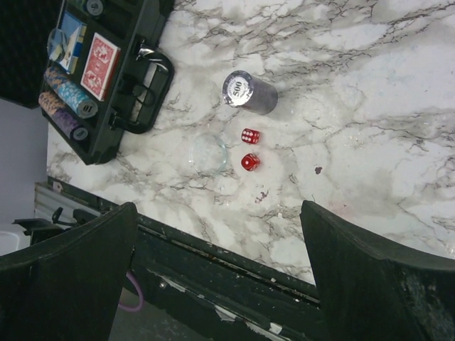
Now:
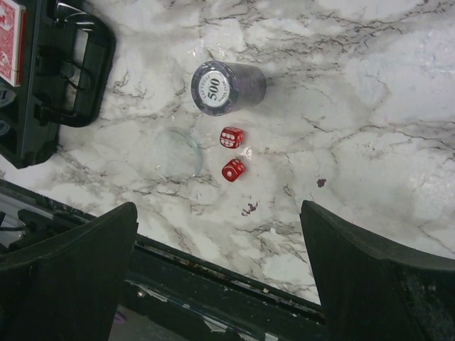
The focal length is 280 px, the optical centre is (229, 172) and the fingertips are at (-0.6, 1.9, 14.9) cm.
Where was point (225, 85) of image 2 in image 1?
[245, 85]
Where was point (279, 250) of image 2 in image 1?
[284, 233]
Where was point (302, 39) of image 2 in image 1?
[303, 64]
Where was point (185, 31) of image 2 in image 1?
[223, 63]
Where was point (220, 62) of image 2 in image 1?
[242, 71]
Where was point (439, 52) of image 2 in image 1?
[397, 68]
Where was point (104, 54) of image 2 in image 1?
[165, 80]
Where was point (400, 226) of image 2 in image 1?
[382, 205]
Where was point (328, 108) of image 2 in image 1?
[322, 111]
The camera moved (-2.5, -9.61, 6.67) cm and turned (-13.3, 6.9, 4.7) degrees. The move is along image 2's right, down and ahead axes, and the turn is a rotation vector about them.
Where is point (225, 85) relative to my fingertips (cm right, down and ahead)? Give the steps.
In image 1: (245, 85)
Lens distortion: small
Without the rotation = (245, 85) rotated by (13.3, -6.9, -4.7) degrees = (200, 7)
Shift in y = 7 - 85 = -78 px
Pixels from centre = 7 - 172 = -165 px
Depth = (focal length × move down - pixels from centre × move ahead) / shift = (280 × (-9.61) - (-165) × 6.67) / (-78) = (-2690.8 - (-1100.55)) / (-78) = -1590.25 / (-78) = 20.4 cm
Right of the camera = (x - centre x) × depth / focal length = (225 - 229) × 20.4 / 280 = -0.3 cm
Down from the camera = (y - centre y) × depth / focal length = (85 - 172) × 20.4 / 280 = -6.3 cm
From the fingertips = (right, down, depth) - fingertips = (-0.3, -6.3, 20.4) - (-0.6, 1.9, 14.9) = (0.3, -8.2, 5.5) cm
Between the fingers? no
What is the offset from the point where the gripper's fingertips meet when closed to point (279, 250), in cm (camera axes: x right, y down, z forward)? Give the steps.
In image 1: (284, 233)
Lens distortion: small
Without the rotation = (284, 233) rotated by (13.3, -6.9, -4.7) degrees = (251, 163)
Shift in y = 163 - 250 = -87 px
Pixels from centre = 163 - 172 = -9 px
Depth = (focal length × move down - pixels from centre × move ahead) / shift = (280 × (-9.61) - (-9) × 6.67) / (-87) = (-2690.8 - (-60.03)) / (-87) = -2630.77 / (-87) = 30.2 cm
Right of the camera = (x - centre x) × depth / focal length = (279 - 229) × 30.2 / 280 = 5.4 cm
Down from the camera = (y - centre y) × depth / focal length = (250 - 172) × 30.2 / 280 = 8.4 cm
From the fingertips = (right, down, depth) - fingertips = (5.4, 8.4, 30.2) - (-0.6, 1.9, 14.9) = (6.0, 6.5, 15.3) cm
Between the fingers? no
